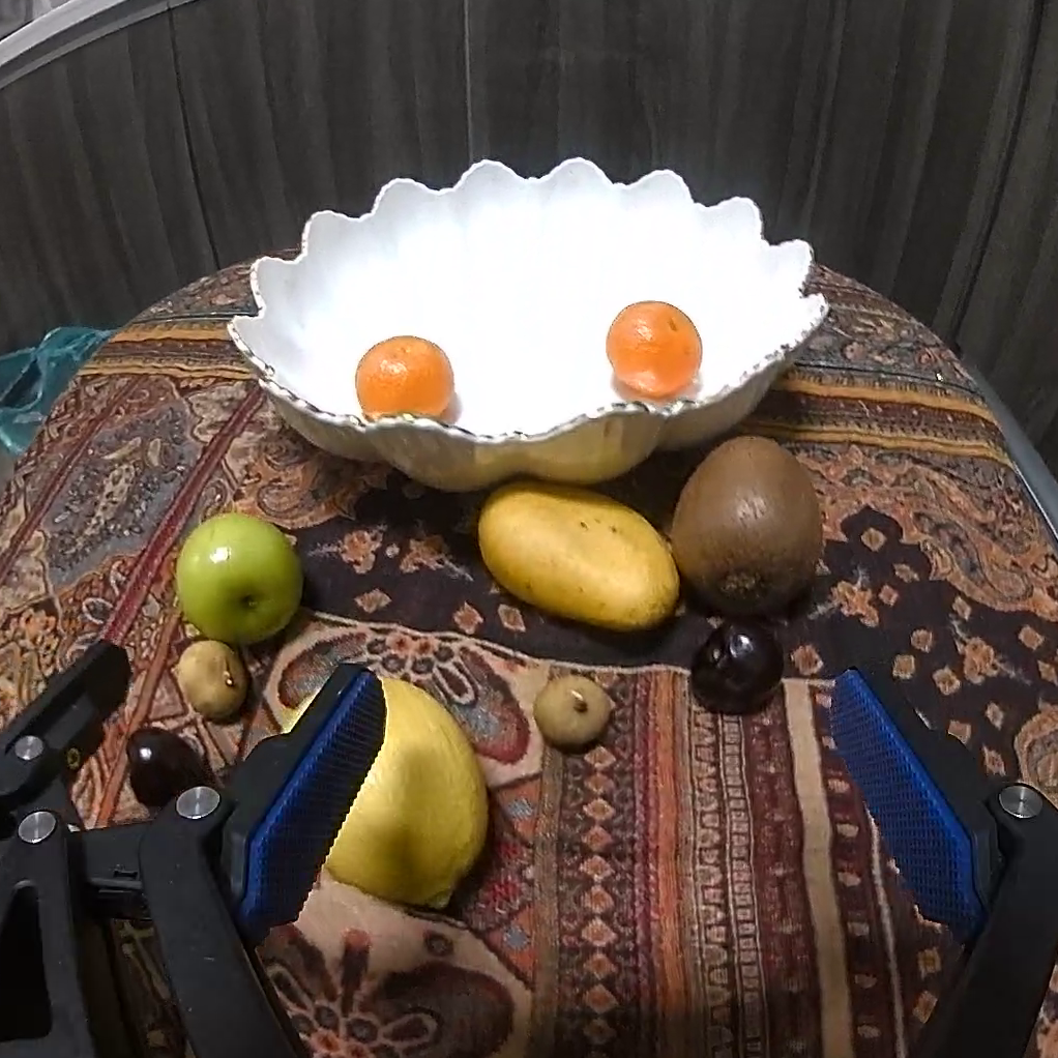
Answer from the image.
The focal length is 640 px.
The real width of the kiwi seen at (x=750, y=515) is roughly 5.4 centimetres.
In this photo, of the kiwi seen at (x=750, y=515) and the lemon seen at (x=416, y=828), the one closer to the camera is the lemon.
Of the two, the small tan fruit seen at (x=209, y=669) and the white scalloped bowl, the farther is the white scalloped bowl.
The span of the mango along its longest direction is 7.1 centimetres.
